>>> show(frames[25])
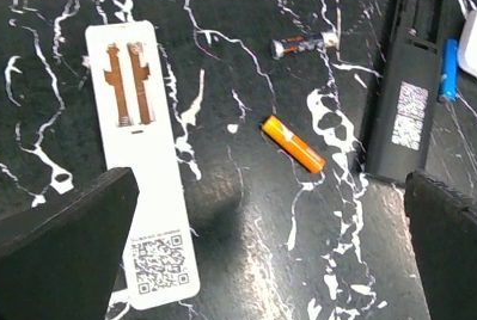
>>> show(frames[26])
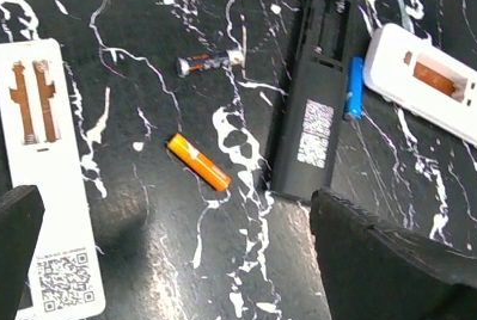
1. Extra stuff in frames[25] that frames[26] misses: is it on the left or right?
left
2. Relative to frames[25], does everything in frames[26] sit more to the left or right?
left
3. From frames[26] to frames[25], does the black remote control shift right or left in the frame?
right
